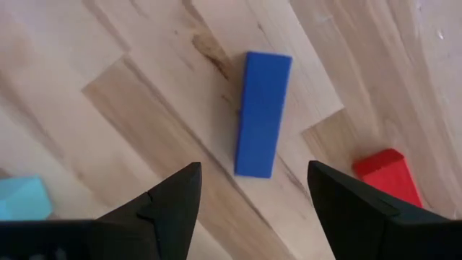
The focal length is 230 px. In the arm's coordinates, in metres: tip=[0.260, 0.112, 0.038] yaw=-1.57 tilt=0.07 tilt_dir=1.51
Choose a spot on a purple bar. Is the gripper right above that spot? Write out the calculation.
Purple bar: at (263, 114)
Going straight down, the gripper lands at: (256, 140)
Error right in the image ≈ 0.003 m
Error up in the image ≈ 0.017 m
Image right, in the arm's axes = (cos(yaw), sin(yaw)) = (cos(-1.57), sin(-1.57)) = (0.001, -1.000)
Image up, in the arm's axes = (-sin(yaw), cos(yaw)) = (1.000, 0.001)
Move = error right × image right + error up × image up = 0.003 × (0.001, -1.000) + 0.017 × (1.000, 0.001) = (0.017, -0.003) m
New position = tip + move = (0.260, 0.112) + (0.017, -0.003) = (0.277, 0.109) m
Distance to move = √(0.017² + (-0.003)²) = 0.017 m
Lined up (within 0.02 m)? 0.017 < 0.02, so yes
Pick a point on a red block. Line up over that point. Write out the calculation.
Red block: at (387, 175)
Going straight down, the gripper lands at: (256, 140)
Error right in the image ≈ 0.086 m
Error up in the image ≈ -0.024 m
Image right, in the arm's axes = (cos(yaw), sin(yaw)) = (cos(-1.57), sin(-1.57)) = (0.001, -1.000)
Image up, in the arm's axes = (-sin(yaw), cos(yaw)) = (1.000, 0.001)
Move = error right × image right + error up × image up = 0.086 × (0.001, -1.000) + (-0.024) × (1.000, 0.001) = (-0.024, -0.086) m
New position = tip + move = (0.260, 0.112) + (-0.024, -0.086) = (0.236, 0.026) m
Distance to move = √((-0.024)² + (-0.086)²) = 0.089 m
Lined up before moving (within 0.02 m)? 0.089 ≥ 0.02, so no
